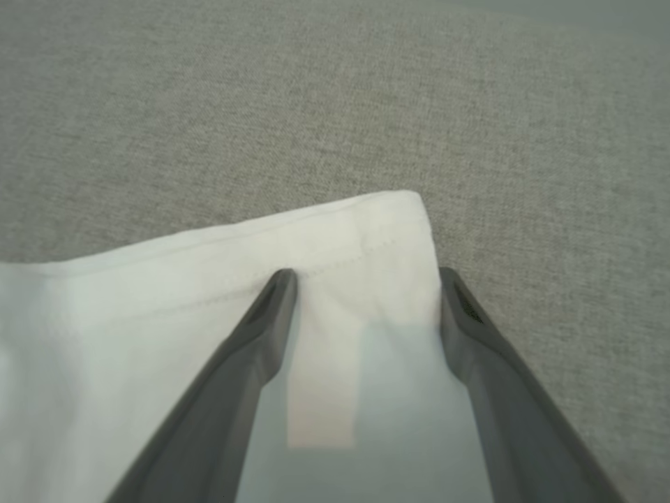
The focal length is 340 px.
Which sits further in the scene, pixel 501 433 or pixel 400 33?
pixel 400 33

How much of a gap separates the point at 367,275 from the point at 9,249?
12.2 centimetres

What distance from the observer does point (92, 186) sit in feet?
0.41

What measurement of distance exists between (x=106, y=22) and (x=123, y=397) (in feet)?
0.54

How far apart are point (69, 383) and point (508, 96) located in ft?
0.56

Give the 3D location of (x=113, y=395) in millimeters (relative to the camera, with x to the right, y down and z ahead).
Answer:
(-60, 39, 94)

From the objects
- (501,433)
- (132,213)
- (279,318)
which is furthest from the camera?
(132,213)

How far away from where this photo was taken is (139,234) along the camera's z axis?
11.4cm

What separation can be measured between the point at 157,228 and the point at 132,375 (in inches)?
1.81

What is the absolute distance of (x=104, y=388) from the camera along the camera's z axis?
9.5cm

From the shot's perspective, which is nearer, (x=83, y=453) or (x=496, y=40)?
(x=83, y=453)

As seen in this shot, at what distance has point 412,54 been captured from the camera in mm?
136

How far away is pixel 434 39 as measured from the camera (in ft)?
0.45

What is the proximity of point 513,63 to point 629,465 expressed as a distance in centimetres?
13.7

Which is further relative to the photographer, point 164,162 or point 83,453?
point 164,162

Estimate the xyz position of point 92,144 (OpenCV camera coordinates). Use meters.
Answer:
(-0.091, -0.040, 0.130)

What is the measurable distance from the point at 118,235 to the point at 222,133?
5.0 cm

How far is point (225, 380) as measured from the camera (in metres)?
0.07

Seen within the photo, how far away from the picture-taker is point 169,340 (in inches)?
3.84

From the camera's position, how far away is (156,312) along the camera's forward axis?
10.0cm

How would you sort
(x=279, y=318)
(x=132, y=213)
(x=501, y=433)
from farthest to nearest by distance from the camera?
1. (x=132, y=213)
2. (x=279, y=318)
3. (x=501, y=433)

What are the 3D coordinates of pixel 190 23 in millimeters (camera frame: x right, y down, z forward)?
(-64, -101, 151)

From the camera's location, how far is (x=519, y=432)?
5.9cm
